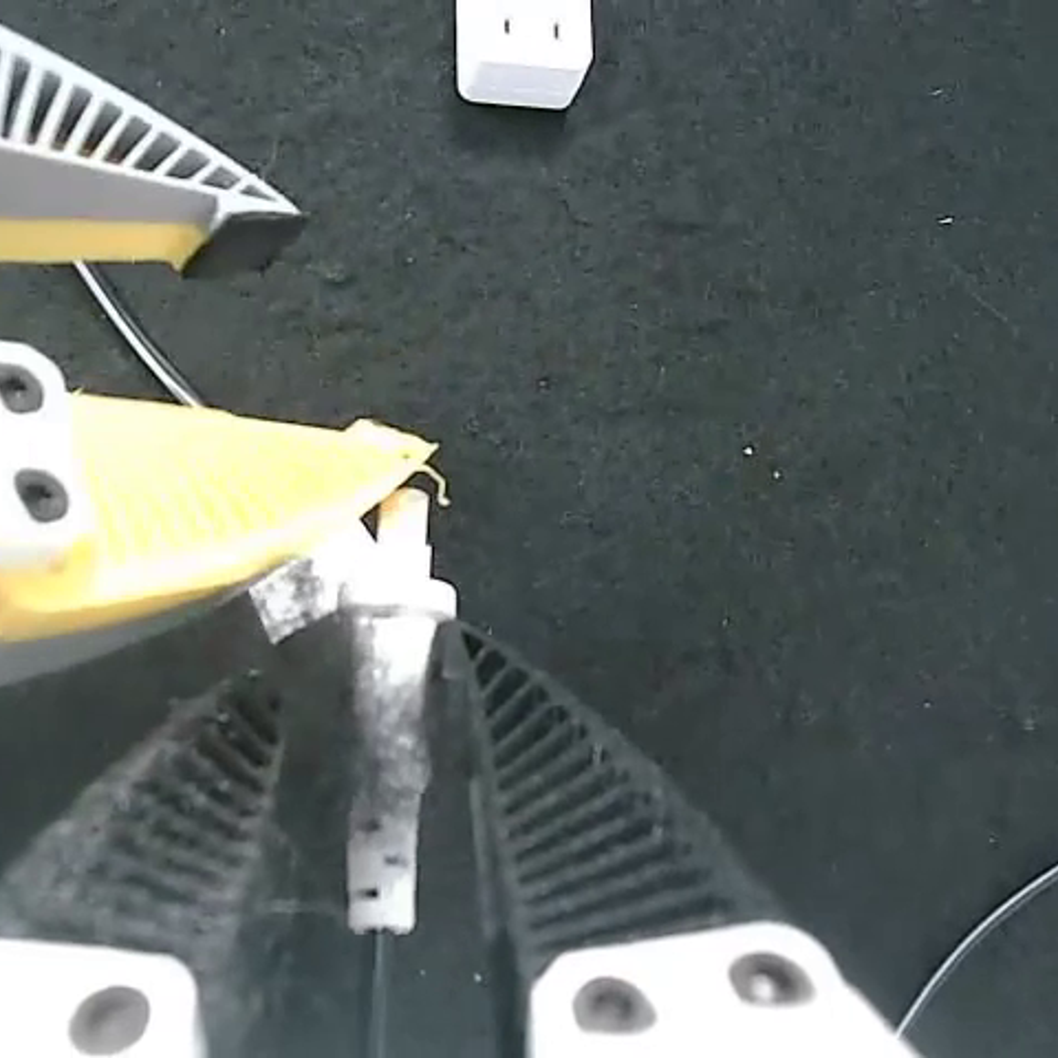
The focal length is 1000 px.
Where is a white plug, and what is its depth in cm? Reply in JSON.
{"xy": [521, 49], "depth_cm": 22.7}
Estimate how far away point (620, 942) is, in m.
0.079
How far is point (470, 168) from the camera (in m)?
0.241
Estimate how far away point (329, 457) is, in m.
0.119
